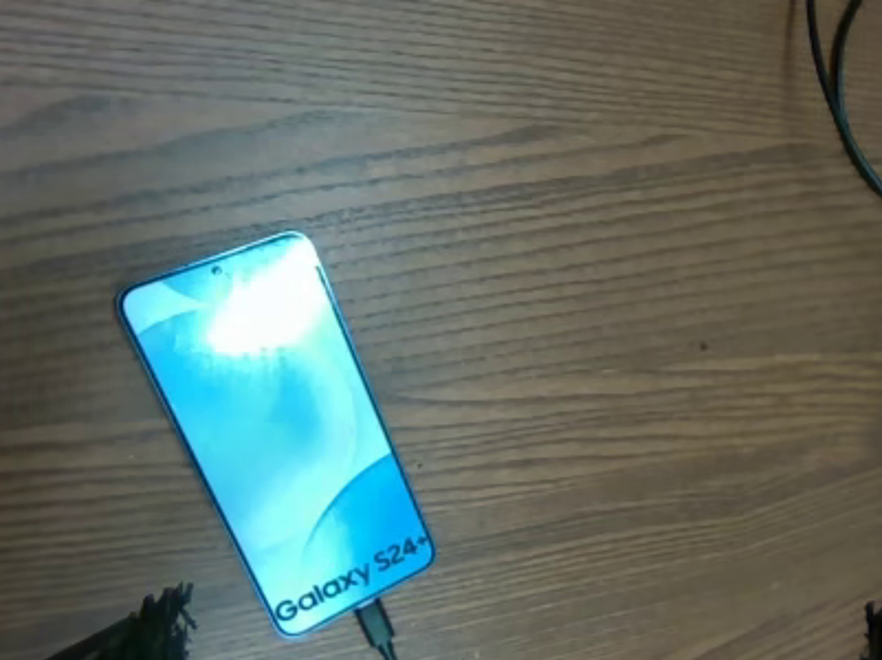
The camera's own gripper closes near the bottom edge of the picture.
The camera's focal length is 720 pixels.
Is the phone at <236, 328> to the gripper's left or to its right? Left
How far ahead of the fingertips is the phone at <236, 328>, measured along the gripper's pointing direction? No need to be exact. 0.19 m
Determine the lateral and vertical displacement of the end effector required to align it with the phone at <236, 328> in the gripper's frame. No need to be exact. Left 0.12 m and down 0.03 m
